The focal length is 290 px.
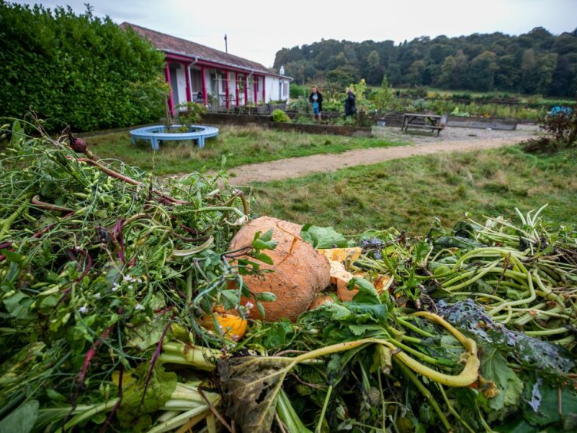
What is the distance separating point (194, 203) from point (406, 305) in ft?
4.21

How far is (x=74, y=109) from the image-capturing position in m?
9.52

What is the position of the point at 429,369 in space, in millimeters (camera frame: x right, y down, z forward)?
(531, 576, 1089)

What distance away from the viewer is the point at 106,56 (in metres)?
10.5

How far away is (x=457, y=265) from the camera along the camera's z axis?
5.53 ft

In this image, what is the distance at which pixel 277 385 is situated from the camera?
1.09 metres

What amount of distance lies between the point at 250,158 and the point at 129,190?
6.55 m

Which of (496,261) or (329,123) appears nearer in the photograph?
(496,261)

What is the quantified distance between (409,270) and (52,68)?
1150 cm

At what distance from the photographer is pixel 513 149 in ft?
31.0

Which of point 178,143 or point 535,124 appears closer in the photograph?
point 178,143

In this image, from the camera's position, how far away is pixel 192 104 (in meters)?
10.1

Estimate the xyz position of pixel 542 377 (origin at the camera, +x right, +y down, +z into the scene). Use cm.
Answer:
(100, 63, 113)

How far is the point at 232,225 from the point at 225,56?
3048cm

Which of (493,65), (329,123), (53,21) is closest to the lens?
(53,21)

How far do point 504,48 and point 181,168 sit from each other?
69086 mm

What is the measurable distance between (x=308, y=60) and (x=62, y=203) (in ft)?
270

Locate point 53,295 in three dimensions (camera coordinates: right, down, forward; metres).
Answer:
(-0.78, 0.26, 0.97)

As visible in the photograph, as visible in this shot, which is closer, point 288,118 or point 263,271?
point 263,271

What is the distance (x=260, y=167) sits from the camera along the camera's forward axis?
743cm

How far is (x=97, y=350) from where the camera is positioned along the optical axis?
98 centimetres

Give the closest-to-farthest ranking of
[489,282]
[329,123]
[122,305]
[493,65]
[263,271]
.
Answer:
1. [122,305]
2. [263,271]
3. [489,282]
4. [329,123]
5. [493,65]

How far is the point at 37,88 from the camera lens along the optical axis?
8513mm
